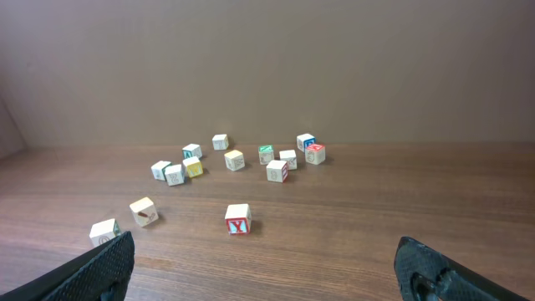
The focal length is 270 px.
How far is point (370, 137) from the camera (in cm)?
59.9
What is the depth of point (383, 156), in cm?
53.8
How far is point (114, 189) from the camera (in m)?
0.56
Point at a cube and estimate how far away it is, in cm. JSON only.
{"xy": [238, 211], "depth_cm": 38.4}
